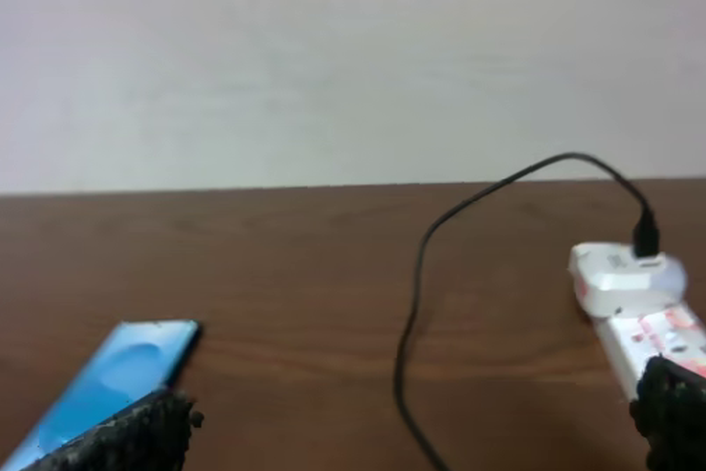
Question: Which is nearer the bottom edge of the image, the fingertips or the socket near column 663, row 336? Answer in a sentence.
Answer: The fingertips are nearer the bottom of the image than the socket near column 663, row 336.

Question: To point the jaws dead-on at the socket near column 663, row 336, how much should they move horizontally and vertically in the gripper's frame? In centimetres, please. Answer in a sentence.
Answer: To center the socket near column 663, row 336 on the tool axis, the gripper moves 18.1 centimetres to the right and 10.8 centimetres down.

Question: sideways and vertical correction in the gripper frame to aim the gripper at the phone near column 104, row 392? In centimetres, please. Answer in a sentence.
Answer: The sideways and vertical offset from the gripper's axis to the phone near column 104, row 392 is 20.5 centimetres to the left and 15.3 centimetres down.

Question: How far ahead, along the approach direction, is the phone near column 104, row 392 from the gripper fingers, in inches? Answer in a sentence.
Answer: Along the gripper's pointing direction, the phone near column 104, row 392 lies ahead of the fingertips by 6.9 inches.

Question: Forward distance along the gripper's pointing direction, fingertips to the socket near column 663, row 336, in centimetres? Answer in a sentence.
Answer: The approach depth from the fingertips to the socket near column 663, row 336 is about 18.1 centimetres.

